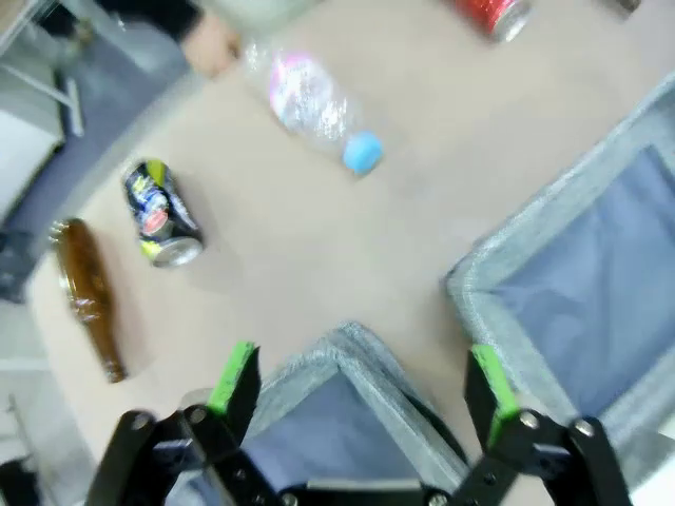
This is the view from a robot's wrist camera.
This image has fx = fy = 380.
Query: What's the distance to the brown bottle at 90,296 from the camera position?
Result: 36 cm
Query: From the camera, how far is the pink label at 311,104?
Result: 32 cm
Query: How far back from the lens is the spot at pixel 123,358?
Result: 38 cm
Query: Guess how far the spot at pixel 590,106 is from the lens.
Result: 29 cm
Query: I need the actual distance from the spot at pixel 399,378 to the brown bottle at 90,296, not the on-screen one.
Result: 33 cm
Query: How far is the spot at pixel 289,280 from where the picture was taken?
Result: 34 cm
